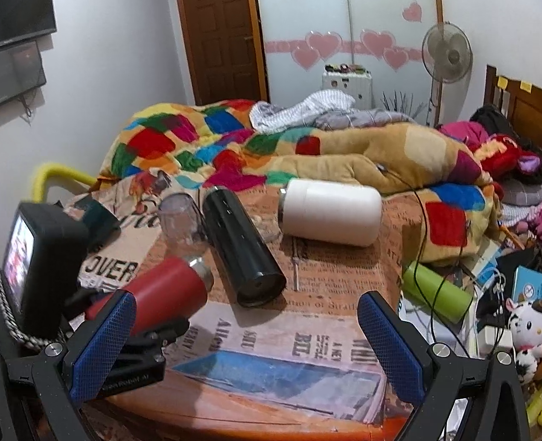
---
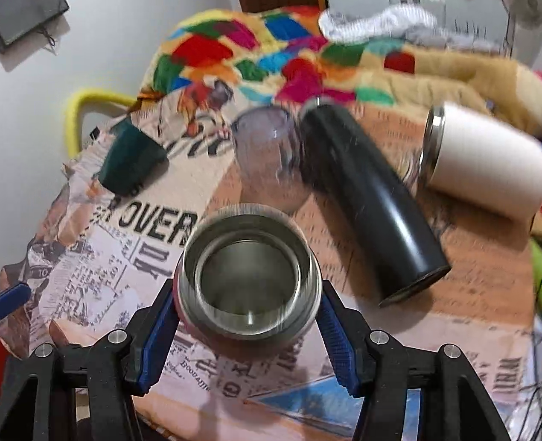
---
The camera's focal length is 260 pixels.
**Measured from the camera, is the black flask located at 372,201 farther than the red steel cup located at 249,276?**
yes

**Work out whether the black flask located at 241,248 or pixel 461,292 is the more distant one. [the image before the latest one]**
pixel 461,292

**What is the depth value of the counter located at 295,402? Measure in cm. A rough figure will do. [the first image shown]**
22 cm

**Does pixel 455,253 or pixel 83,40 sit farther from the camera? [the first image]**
pixel 83,40

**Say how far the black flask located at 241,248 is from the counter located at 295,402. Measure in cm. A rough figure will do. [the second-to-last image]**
19 cm

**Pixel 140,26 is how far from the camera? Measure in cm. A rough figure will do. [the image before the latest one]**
171 cm

